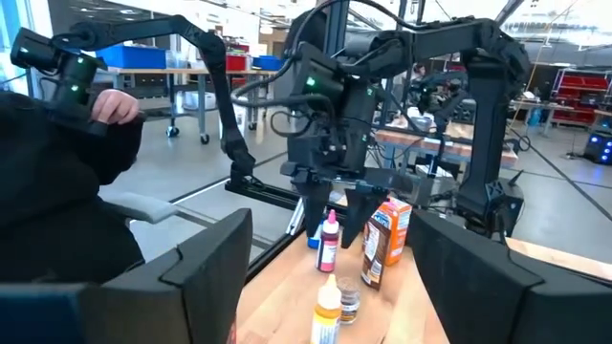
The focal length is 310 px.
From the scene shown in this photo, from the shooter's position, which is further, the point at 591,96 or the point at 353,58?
the point at 591,96

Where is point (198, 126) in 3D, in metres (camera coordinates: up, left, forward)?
(0.724, 1.770, 5.179)

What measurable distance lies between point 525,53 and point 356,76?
0.303m

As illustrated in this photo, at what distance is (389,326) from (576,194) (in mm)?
4441

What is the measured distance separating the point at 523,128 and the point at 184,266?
6552mm

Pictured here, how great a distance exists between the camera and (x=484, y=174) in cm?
57.1

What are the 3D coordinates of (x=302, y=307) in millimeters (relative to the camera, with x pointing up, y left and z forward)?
(-217, 3, 489)

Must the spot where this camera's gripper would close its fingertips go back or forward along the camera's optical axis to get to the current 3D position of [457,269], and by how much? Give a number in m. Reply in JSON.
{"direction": "back", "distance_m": 0.031}

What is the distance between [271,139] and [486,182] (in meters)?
4.113

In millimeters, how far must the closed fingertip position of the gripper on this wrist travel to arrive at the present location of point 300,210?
612

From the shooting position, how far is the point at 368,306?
50.2cm

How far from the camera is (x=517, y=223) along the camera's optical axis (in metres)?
2.798

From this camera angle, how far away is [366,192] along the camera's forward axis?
346 mm

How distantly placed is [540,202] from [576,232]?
2.200ft

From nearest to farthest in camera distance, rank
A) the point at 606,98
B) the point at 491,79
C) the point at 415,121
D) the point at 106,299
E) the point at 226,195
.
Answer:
1. the point at 106,299
2. the point at 491,79
3. the point at 415,121
4. the point at 226,195
5. the point at 606,98

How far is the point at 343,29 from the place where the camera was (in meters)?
0.624

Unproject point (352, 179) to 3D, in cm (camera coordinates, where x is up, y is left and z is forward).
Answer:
(-1.1, -5.8, 37.3)

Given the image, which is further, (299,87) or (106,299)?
(299,87)

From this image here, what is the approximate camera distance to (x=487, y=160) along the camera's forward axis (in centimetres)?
56.0

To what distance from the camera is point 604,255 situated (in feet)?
7.809

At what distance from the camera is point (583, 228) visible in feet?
9.110

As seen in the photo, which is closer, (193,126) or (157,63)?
(157,63)

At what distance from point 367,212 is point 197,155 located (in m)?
3.818

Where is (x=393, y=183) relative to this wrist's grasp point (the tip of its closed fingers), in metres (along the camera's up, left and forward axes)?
(0.004, -0.082, 0.213)

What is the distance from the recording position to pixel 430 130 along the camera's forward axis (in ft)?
6.585

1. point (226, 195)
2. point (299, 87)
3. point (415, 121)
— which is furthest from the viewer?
point (226, 195)

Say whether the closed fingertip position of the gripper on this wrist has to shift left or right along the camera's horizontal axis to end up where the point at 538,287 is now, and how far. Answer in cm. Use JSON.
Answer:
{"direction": "right", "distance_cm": 3.4}
